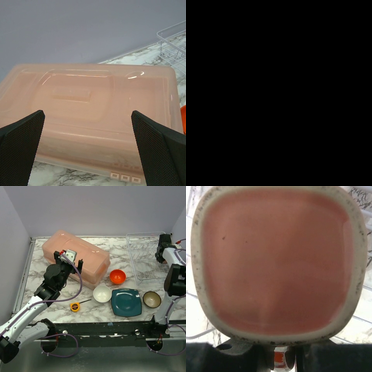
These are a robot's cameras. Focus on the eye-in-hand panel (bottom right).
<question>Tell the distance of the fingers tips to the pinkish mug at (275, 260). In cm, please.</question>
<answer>About 7.9cm.</answer>
